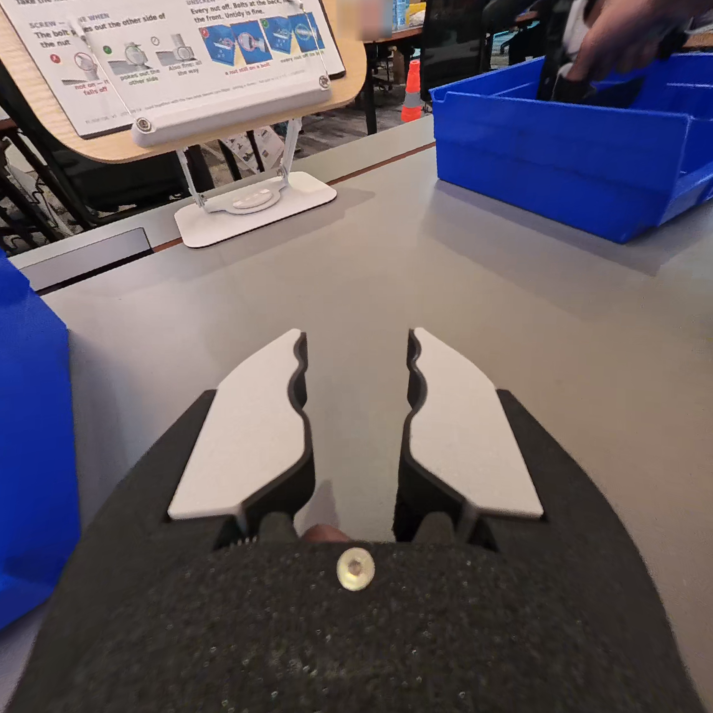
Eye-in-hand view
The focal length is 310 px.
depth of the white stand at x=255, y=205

45.1cm

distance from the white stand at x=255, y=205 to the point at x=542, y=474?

49.3cm

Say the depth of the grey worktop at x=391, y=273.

30.8cm

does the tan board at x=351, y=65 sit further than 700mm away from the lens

No

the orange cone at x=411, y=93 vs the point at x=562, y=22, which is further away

The orange cone at x=411, y=93

